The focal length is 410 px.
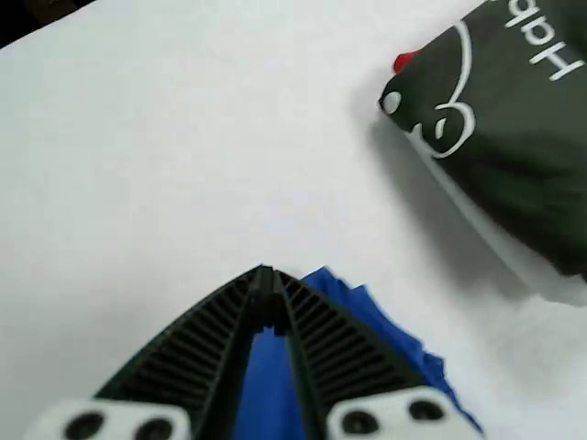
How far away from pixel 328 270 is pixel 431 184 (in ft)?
0.25

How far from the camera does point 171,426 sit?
7.1 centimetres

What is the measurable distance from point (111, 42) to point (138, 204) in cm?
10.8

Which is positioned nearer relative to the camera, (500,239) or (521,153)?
(521,153)

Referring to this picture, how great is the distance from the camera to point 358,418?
0.247 feet

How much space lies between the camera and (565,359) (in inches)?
8.17

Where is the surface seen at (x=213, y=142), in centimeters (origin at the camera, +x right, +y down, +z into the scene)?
(-4.6, -4.5, 24.0)

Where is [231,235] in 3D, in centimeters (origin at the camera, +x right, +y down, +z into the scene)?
(-3.4, 0.9, 22.7)

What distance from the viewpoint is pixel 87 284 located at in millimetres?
223

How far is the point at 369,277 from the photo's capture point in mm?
220

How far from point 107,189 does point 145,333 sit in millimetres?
83

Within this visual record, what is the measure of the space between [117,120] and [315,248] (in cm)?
13.9

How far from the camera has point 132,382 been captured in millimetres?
83

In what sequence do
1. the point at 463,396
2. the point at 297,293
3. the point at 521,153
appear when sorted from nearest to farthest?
the point at 297,293 < the point at 521,153 < the point at 463,396

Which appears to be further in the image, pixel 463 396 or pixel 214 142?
pixel 214 142

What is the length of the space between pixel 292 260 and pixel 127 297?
89 millimetres

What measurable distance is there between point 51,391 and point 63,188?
10.9 centimetres

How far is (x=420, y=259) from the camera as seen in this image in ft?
0.72

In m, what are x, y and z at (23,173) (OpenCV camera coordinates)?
(-0.155, -0.026, 0.239)

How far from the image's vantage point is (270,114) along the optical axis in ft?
0.80

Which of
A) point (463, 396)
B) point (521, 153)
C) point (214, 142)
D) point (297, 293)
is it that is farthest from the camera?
point (214, 142)

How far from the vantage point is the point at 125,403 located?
0.254 ft
